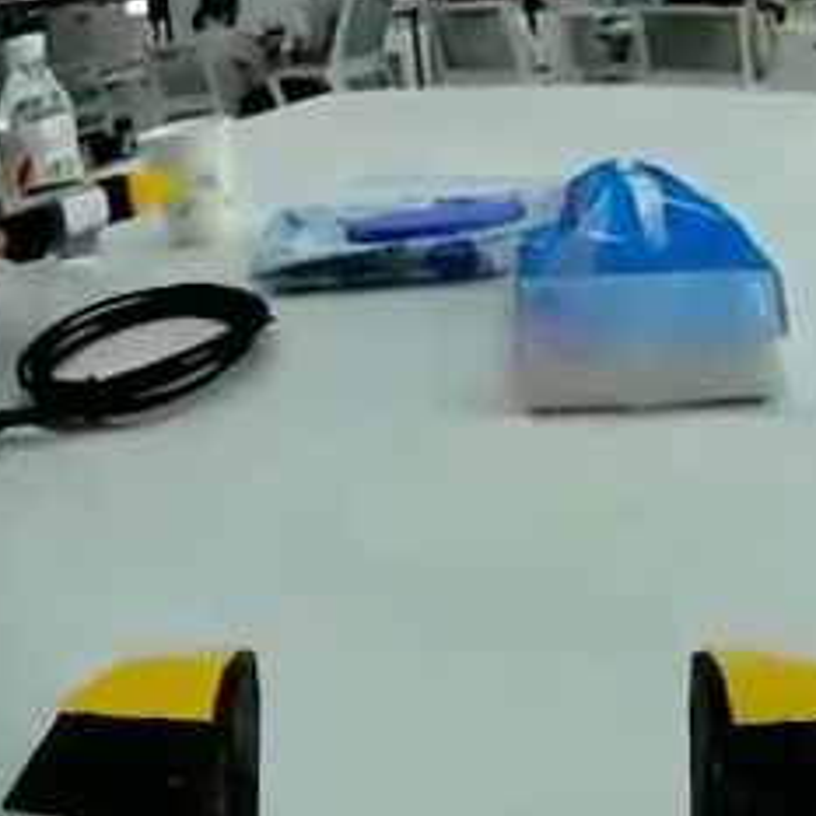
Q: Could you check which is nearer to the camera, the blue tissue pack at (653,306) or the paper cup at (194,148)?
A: The blue tissue pack
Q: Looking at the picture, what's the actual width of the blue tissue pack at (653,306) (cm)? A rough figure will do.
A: 10 cm
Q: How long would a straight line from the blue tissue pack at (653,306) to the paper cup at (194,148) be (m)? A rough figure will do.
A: 0.38 m
